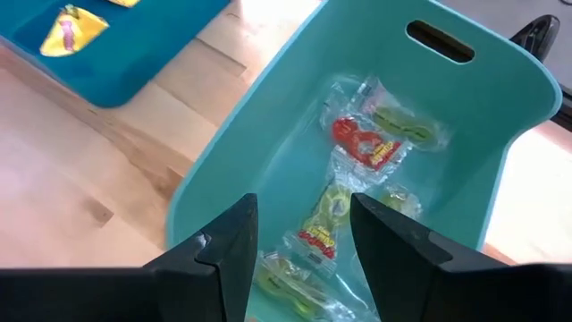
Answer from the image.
- Suppose the teal bin at x=492, y=95 gets flicked horizontally so it leaves the picture as soon as possible. Does it go right or left?
= right
- If the yellow packet at x=78, y=26 switched sides relative to the gripper, would it end up on the camera's left?
= no
